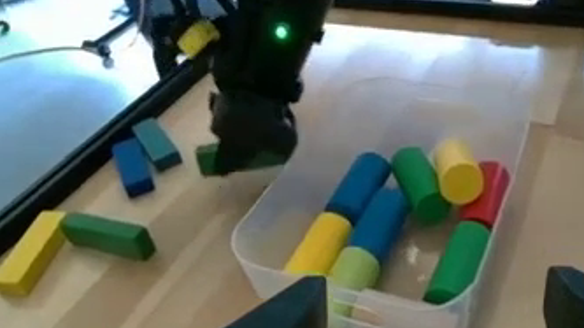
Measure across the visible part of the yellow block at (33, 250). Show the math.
True size: about 7.5 cm
Endpoints: (5, 294), (59, 212)
Size in the image = sqrt((59 - 5)^2 + (294 - 212)^2) = 98 px
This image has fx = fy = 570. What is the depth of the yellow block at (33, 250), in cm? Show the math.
Depth = focal length * true size / size in the image = 570 * 7.5 / 98 = 43.6 cm
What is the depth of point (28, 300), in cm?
41.8
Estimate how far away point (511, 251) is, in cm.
40.2
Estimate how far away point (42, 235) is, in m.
0.446
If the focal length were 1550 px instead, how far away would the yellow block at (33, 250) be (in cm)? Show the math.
Depth = focal length * true size / size in the image = 1550 * 7.5 / 98 = 118.6 cm
